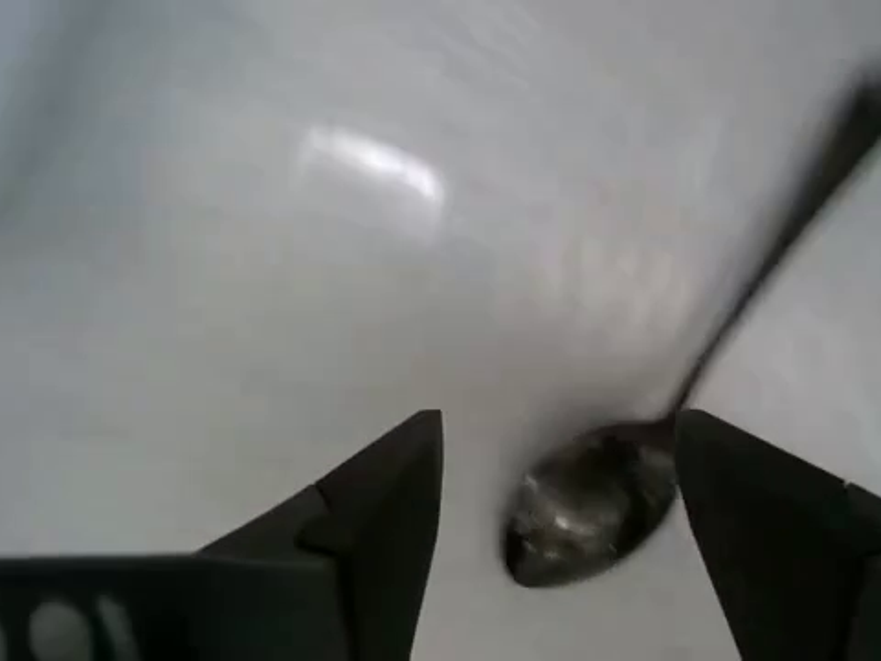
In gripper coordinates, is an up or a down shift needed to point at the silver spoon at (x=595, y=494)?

down

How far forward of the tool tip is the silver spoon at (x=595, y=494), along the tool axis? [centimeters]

7.0

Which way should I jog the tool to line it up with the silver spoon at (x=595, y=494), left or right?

right

